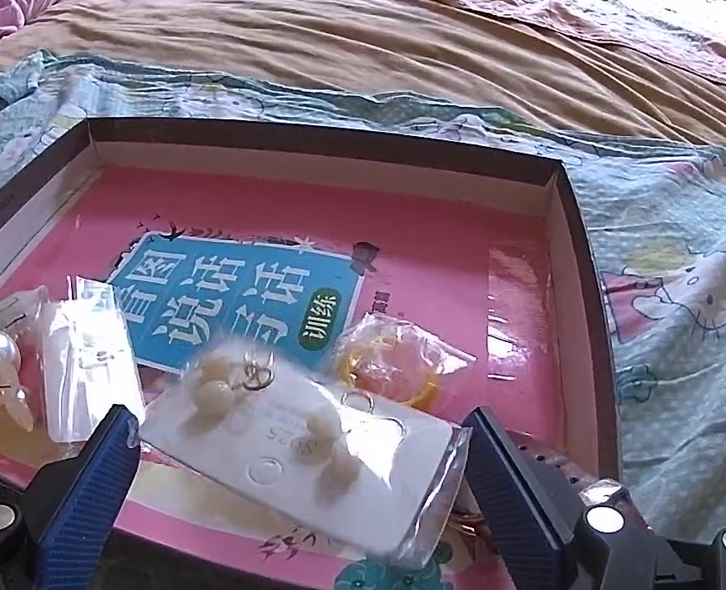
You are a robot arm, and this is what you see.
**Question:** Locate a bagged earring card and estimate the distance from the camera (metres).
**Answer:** (305, 452), 0.107 m

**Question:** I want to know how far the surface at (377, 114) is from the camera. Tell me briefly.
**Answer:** The surface at (377, 114) sits about 0.365 m away.

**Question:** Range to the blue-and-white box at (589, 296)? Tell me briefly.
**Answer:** I don't see the blue-and-white box anywhere in the frame.

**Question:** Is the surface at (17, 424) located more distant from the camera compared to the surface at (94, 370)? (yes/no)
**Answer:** no

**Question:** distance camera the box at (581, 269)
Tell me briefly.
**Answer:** The depth is 0.210 m.

